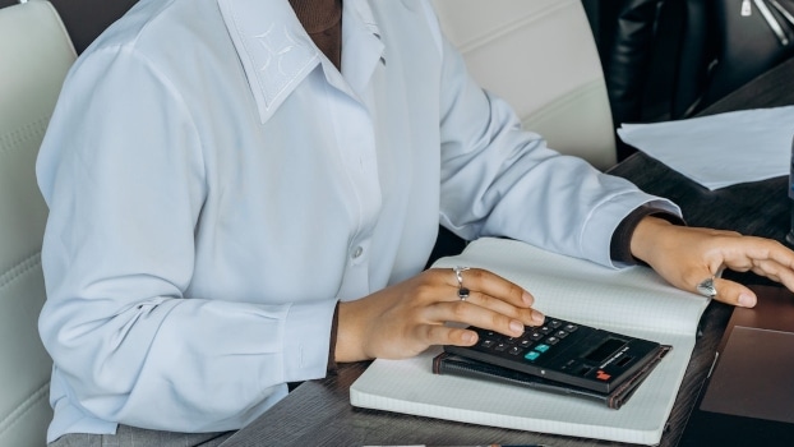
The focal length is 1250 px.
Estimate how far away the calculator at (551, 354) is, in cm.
103.0
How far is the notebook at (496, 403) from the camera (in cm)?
103.7
